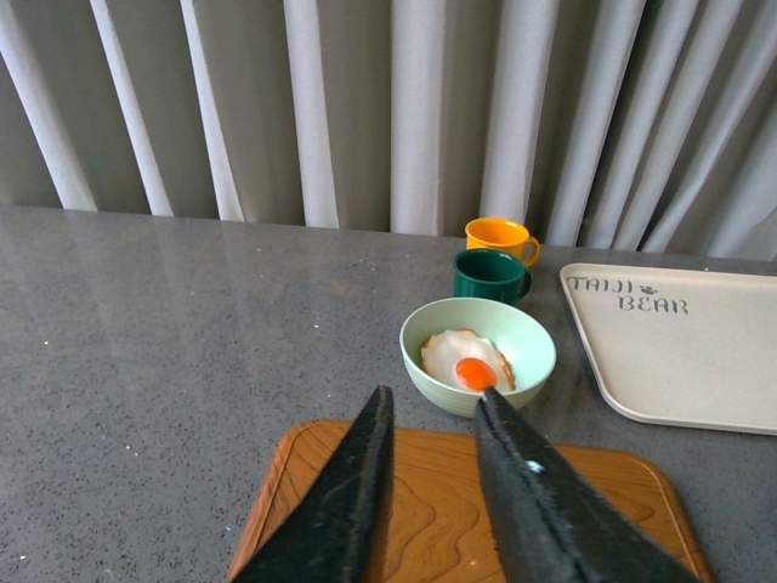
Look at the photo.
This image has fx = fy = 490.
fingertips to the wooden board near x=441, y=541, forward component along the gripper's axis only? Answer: 10.9 cm
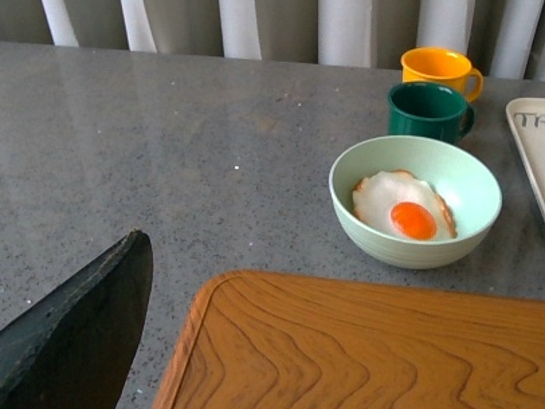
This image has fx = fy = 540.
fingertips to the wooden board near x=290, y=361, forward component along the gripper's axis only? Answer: 13.7 cm
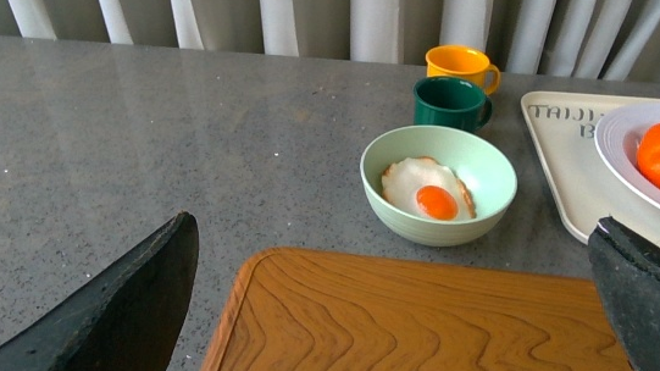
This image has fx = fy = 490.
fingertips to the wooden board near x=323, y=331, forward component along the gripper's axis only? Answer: 13.8 cm
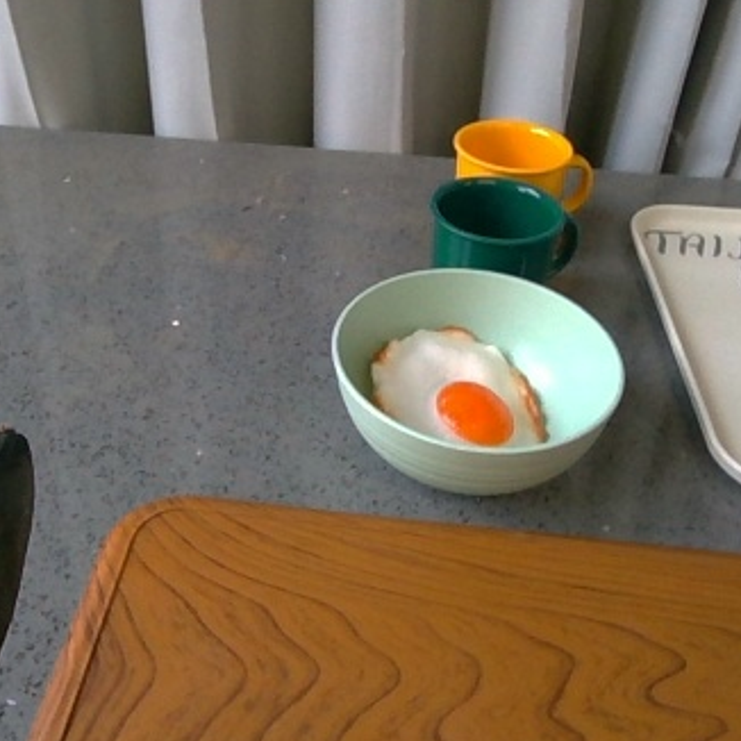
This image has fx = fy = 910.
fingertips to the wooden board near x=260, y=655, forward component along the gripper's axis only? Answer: 13.6 cm
